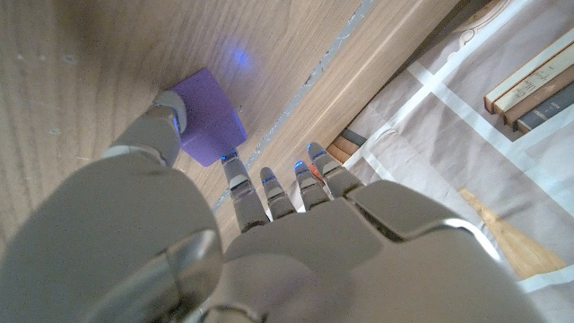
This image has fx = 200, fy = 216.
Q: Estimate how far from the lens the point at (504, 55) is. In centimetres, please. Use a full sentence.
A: The point at (504, 55) has a depth from the camera of 29.1 cm.
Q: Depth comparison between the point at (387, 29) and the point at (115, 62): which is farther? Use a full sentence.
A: As for the point at (387, 29) and the point at (115, 62), the farther away is the point at (387, 29).
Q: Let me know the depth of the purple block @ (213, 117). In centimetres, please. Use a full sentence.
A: The estimated depth of the purple block @ (213, 117) from the camera is 12.5 cm.
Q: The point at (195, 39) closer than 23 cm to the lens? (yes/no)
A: yes
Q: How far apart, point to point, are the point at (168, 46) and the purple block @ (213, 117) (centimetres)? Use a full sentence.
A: The vector from the point at (168, 46) to the purple block @ (213, 117) has a length of 4.3 cm.
